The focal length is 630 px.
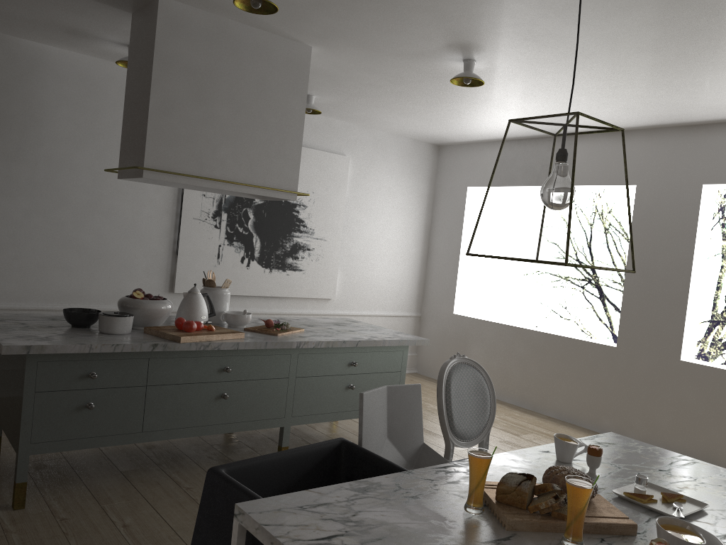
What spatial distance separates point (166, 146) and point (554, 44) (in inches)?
79.8

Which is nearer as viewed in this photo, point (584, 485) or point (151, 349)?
point (584, 485)

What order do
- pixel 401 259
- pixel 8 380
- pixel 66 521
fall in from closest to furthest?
pixel 66 521, pixel 8 380, pixel 401 259

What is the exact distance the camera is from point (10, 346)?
2.50 meters

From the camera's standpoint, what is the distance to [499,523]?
1.64m

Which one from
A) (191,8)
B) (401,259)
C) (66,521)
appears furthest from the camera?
(401,259)

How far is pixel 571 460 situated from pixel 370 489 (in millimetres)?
832

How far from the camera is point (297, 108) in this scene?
362 cm

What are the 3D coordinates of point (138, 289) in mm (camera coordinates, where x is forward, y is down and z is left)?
(3282, 87, 1171)

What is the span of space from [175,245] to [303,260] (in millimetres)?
1159

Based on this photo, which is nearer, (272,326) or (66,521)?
(66,521)

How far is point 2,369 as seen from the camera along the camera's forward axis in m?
3.03

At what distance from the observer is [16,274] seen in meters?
4.23

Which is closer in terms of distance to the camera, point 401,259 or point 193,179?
point 193,179

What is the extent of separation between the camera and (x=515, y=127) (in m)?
1.61

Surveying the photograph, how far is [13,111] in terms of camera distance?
162 inches

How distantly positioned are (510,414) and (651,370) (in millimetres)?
1158

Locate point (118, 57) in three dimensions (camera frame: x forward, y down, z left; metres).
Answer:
(4.32, -1.48, 1.68)

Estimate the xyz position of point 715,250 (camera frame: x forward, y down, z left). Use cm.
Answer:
(474, -17, -266)

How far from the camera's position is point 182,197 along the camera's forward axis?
4857 millimetres

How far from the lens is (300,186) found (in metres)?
5.49

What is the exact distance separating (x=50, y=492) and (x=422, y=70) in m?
3.05

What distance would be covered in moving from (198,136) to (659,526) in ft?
8.87
